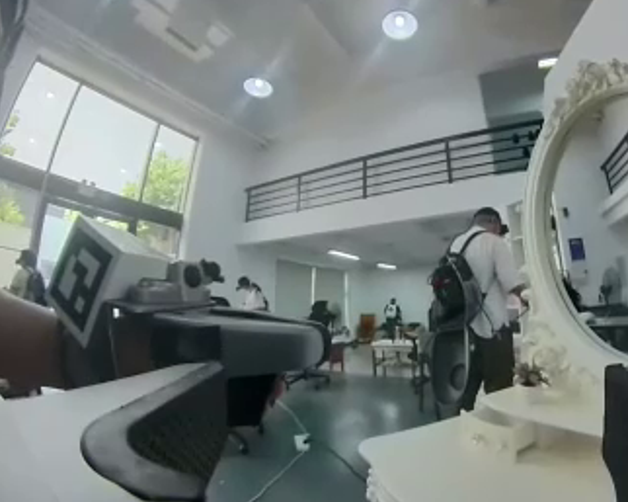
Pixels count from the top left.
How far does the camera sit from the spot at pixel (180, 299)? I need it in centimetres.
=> 22.5
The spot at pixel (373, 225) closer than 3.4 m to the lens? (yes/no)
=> no
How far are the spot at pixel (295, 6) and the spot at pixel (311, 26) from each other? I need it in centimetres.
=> 39.7
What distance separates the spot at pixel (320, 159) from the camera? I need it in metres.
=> 5.479
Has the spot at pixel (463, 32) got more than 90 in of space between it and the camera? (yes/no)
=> yes
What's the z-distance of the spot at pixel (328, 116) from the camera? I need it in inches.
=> 224.0
